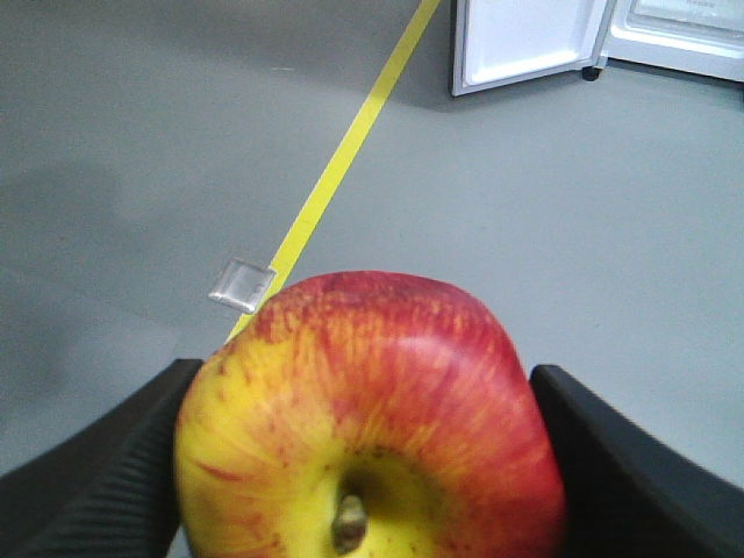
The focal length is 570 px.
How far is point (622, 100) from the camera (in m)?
1.486
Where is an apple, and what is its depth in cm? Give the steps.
Pixel: (365, 423)
Opposite edges: (179, 414), (539, 414)
Size in pixels = 539 - 179 = 360 px
Real size: about 6.6 cm
Depth = focal length * real size / size in pixels = 570 * 6.6 / 360 = 10.4 cm
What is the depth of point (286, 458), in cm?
9.7
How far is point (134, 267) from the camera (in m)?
1.359
